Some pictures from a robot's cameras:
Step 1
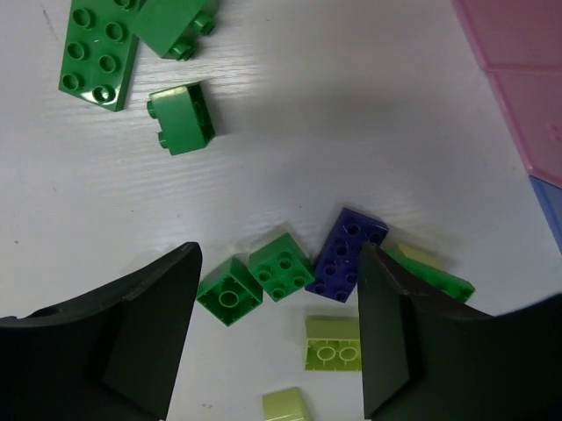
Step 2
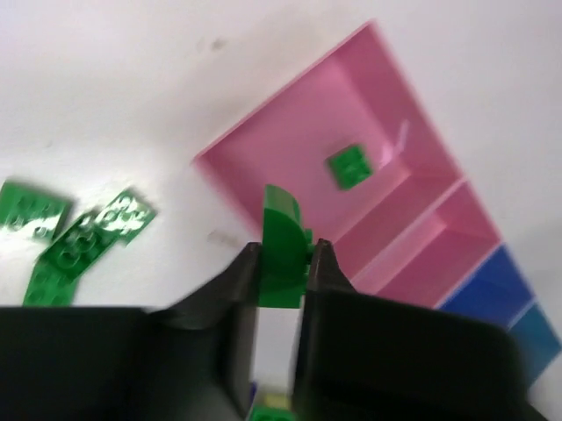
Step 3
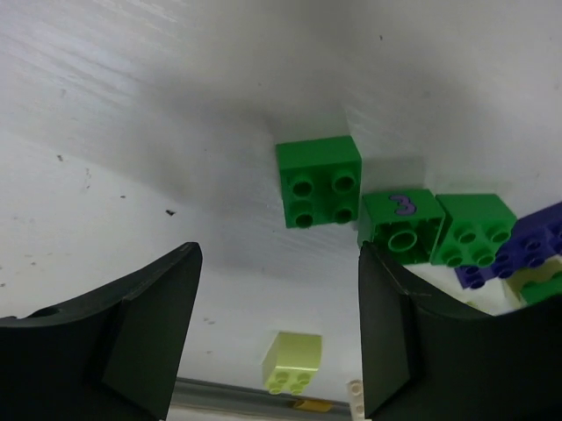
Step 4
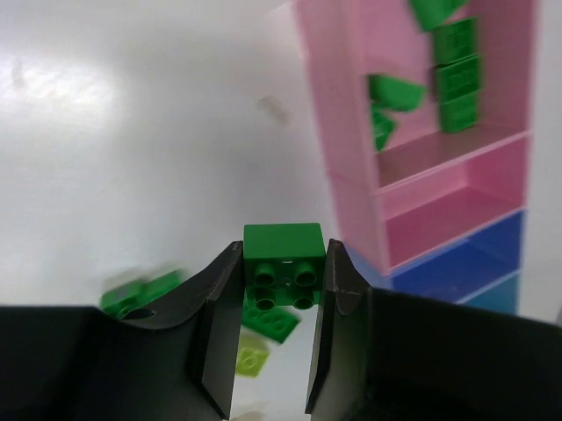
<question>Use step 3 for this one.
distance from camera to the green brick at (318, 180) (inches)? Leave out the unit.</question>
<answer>5.2</answer>
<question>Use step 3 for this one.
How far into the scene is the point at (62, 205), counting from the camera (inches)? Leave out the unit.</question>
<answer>6.1</answer>
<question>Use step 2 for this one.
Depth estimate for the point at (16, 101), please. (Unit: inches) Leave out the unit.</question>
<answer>10.0</answer>
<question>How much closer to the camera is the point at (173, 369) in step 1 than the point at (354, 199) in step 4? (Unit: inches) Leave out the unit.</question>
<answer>6.8</answer>
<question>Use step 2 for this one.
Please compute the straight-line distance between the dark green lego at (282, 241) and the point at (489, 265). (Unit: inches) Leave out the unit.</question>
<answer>11.3</answer>
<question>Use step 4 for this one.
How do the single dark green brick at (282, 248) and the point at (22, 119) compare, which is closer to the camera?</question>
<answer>single dark green brick at (282, 248)</answer>
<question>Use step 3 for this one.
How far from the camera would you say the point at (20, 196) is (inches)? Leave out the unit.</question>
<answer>5.9</answer>
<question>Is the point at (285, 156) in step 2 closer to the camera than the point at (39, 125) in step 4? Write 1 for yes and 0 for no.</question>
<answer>0</answer>
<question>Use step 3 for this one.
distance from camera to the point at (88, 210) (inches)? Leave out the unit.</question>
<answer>6.2</answer>
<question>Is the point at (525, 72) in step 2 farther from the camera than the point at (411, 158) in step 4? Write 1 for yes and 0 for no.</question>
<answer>1</answer>
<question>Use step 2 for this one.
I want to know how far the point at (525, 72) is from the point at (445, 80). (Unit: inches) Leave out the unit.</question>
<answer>4.5</answer>
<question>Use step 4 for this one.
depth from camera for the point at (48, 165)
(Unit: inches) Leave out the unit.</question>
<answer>9.3</answer>
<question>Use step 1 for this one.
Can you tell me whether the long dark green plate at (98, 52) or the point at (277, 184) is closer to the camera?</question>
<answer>long dark green plate at (98, 52)</answer>
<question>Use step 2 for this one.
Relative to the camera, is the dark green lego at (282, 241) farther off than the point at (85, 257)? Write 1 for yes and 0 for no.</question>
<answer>0</answer>
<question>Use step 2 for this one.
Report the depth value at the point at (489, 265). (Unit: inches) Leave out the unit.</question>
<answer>13.2</answer>
